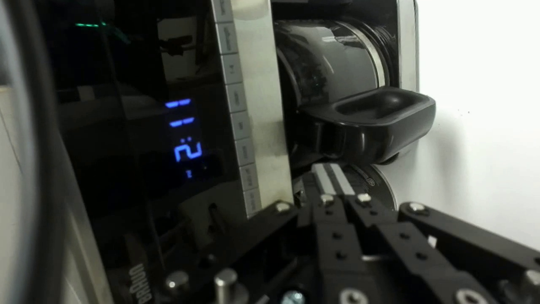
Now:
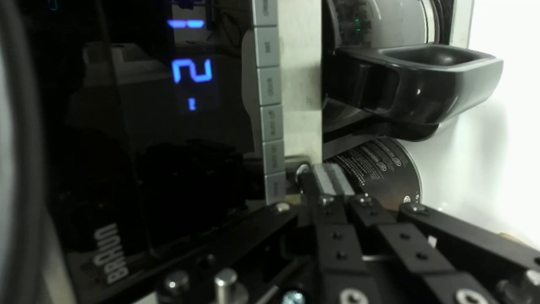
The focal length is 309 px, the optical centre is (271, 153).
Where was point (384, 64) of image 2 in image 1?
[333, 122]
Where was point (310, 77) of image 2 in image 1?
[276, 136]
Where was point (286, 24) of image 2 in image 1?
[253, 106]
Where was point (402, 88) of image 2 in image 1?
[348, 141]
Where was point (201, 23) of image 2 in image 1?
[191, 119]
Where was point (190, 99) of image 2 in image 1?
[188, 171]
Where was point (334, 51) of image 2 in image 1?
[297, 110]
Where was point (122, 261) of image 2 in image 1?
[146, 290]
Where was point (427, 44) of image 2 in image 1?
[378, 88]
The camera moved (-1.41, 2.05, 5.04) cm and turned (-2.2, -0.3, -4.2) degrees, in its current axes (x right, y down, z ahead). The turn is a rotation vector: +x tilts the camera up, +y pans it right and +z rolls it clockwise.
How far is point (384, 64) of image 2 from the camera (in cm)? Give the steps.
In image 1: (333, 122)
Lens distortion: small
With the camera's turn undone = (333, 122) rotated by (2.2, 0.3, 4.2) degrees = (338, 115)
Parallax in y = 115 - 64 = 51 px
Pixels from centre = 115 - 153 = -38 px
Depth = (focal length × move down - pixels from centre × move ahead) / parallax = (309 × 2.05 - (-38) × 5.04) / 51 = (633.45 - (-191.52)) / 51 = 824.97 / 51 = 16.2 cm
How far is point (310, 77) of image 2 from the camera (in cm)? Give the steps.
In image 1: (276, 136)
Lens distortion: small
With the camera's turn undone = (276, 136) rotated by (2.2, 0.3, 4.2) degrees = (279, 125)
Parallax in y = 125 - 77 = 48 px
Pixels from centre = 125 - 153 = -28 px
Depth = (focal length × move down - pixels from centre × move ahead) / parallax = (309 × 2.05 - (-28) × 5.04) / 48 = (633.45 - (-141.12)) / 48 = 774.57 / 48 = 16.1 cm
